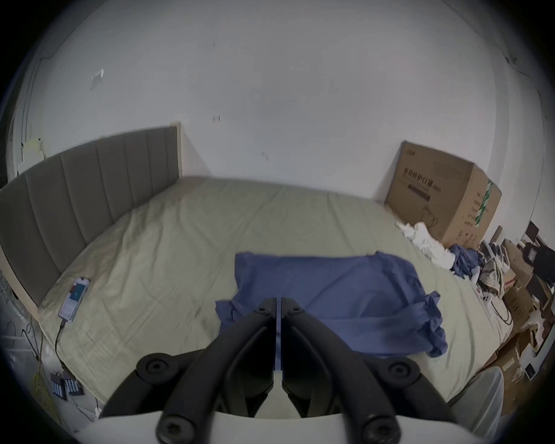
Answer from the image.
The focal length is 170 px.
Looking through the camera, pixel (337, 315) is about 0.33 m away.
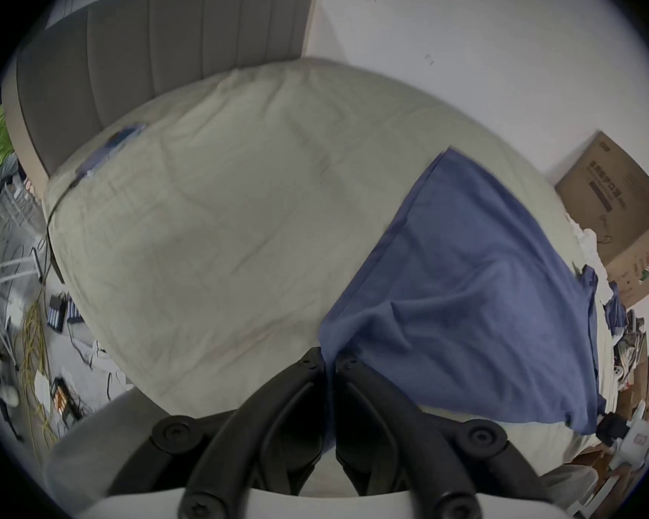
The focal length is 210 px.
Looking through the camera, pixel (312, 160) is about 0.23 m away.
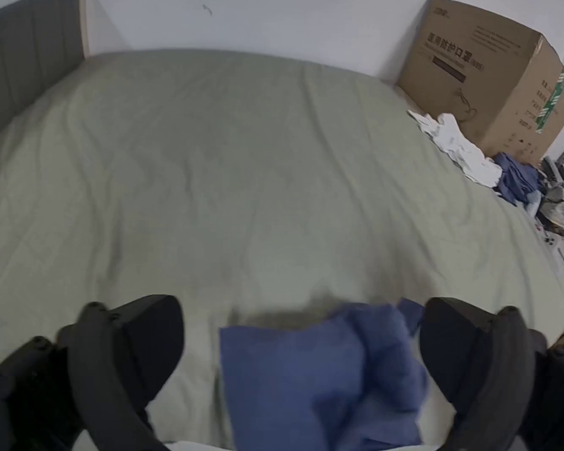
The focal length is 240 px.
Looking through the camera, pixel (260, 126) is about 0.48 m away.
